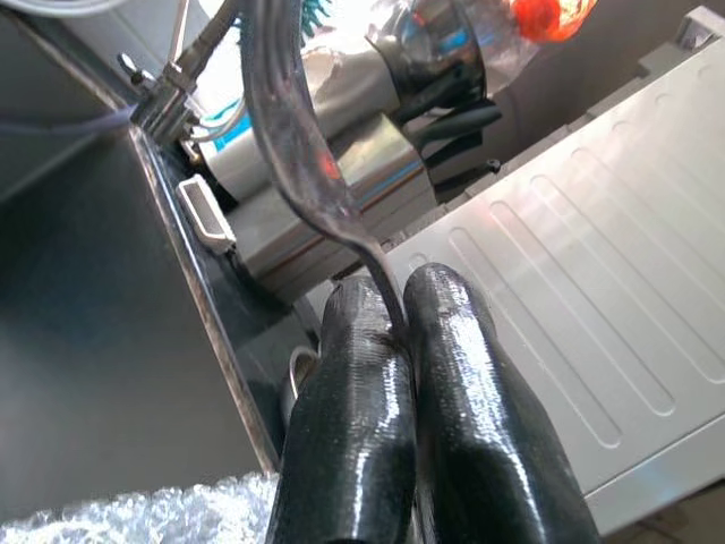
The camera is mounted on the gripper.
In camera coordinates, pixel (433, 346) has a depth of 6.6 centimetres.
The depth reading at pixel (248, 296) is 45.2 centimetres.
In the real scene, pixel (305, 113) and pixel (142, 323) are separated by 34.6 centimetres, point to point.
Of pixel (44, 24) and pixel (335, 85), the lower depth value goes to pixel (44, 24).
